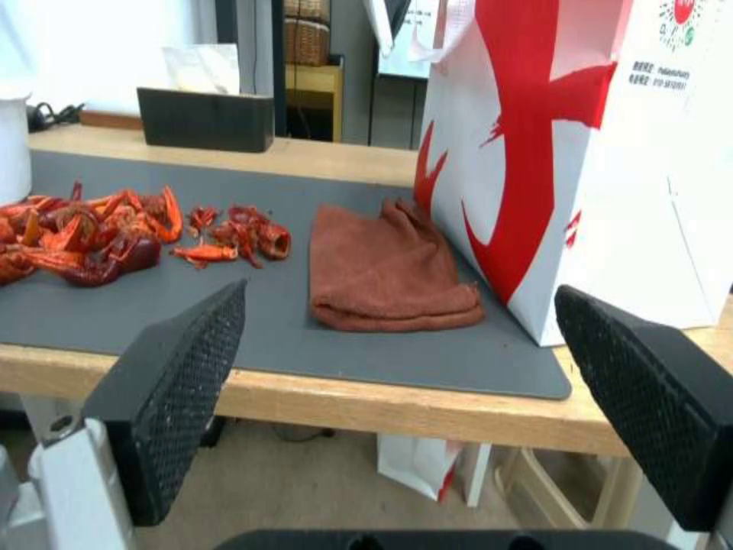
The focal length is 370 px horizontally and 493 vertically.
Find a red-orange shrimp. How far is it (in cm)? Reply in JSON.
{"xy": [107, 230], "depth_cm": 34.9}
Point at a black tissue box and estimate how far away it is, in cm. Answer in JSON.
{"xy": [205, 114], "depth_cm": 71.4}
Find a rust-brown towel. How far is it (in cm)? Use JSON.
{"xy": [386, 268], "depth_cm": 34.0}
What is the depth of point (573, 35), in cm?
25.5
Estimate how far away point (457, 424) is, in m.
0.254
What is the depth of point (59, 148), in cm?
65.0
